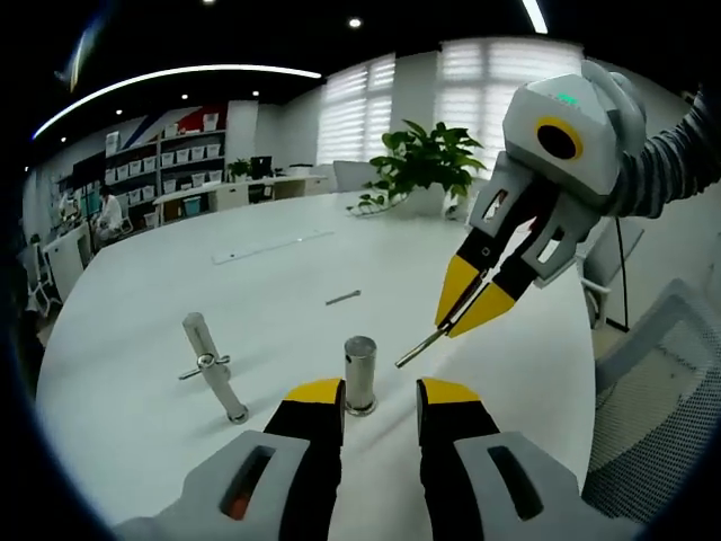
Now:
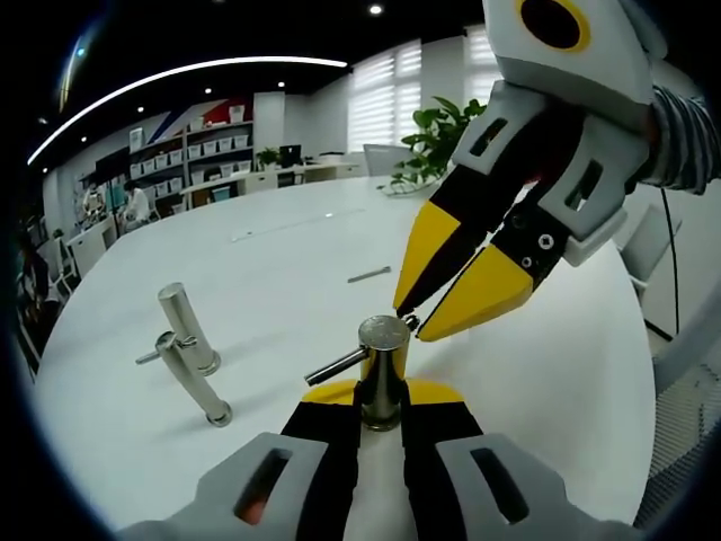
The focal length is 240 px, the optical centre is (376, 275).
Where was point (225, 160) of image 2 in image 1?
[197, 169]
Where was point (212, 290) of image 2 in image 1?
[208, 311]
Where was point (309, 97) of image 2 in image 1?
[281, 107]
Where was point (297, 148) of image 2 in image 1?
[268, 159]
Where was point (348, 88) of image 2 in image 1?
[321, 99]
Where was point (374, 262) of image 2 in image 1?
[346, 285]
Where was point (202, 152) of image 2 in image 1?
[174, 160]
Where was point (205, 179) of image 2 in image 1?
[177, 188]
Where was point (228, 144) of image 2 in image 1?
[200, 153]
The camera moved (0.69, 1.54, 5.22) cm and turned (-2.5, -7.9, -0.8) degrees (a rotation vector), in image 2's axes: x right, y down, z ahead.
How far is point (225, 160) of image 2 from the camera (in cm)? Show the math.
Same point in image 1: (197, 169)
Lens distortion: too large to triangulate
Depth by eye ≈ 354.9 cm
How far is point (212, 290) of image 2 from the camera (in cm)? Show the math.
Same point in image 1: (208, 311)
Lens distortion: too large to triangulate
Depth by eye ≈ 22.1 cm
